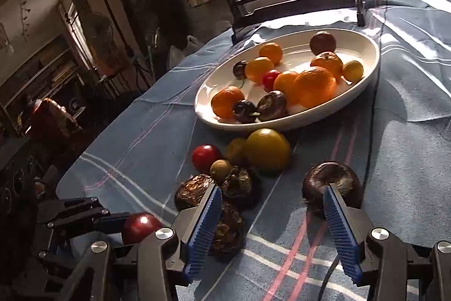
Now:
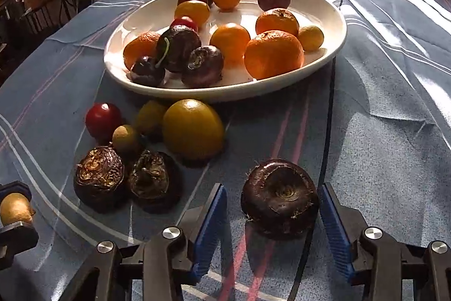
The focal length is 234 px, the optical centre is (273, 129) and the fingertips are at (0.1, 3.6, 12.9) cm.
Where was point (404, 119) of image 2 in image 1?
[435, 118]
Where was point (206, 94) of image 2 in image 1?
[274, 124]
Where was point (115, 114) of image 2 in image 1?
[216, 152]
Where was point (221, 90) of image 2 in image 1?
[285, 120]
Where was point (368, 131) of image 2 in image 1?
[402, 133]
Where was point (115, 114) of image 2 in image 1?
[217, 152]
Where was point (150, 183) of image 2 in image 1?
[237, 186]
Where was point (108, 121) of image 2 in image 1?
[210, 157]
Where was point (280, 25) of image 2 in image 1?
[325, 65]
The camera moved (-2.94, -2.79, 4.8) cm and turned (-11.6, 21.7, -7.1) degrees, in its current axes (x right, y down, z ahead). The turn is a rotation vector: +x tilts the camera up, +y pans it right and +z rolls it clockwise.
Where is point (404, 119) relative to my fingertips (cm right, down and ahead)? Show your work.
Same point in image 1: (435, 118)
Lens distortion: too large to triangulate
Estimated depth ≈ 16.8 cm
Right of the camera ≈ 10.6 cm
Down from the camera ≈ -0.8 cm
From the fingertips = (right, down, depth) − fingertips = (10.6, -0.8, 16.8) − (0.1, 3.6, 12.9) = (10.5, -4.4, 3.9) cm
Would the fingertips close on that exact spot? no
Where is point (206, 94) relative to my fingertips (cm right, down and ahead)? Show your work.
Same point in image 1: (274, 124)
Lens distortion: small
With the camera's turn undone = (274, 124) rotated by (11.6, -21.7, 7.1) degrees = (184, 67)
Parallax in y = 67 − 94 = -27 px
Pixels from centre = 67 − 129 = -62 px
Depth = (focal length × move down − pixels from centre × move ahead) / parallax = (234 × (-2.79) − (-62) × 4.8) / (-27) = (-652.86 − (-297.6)) / (-27) = -355.26 / (-27) = 13.2 cm
Right of the camera ≈ -3.9 cm
Down from the camera ≈ -2.0 cm
From the fingertips = (right, down, depth) − fingertips = (-3.9, -2.0, 13.2) − (0.1, 3.6, 12.9) = (-4.0, -5.6, 0.3) cm
Would the fingertips close on that exact spot? no
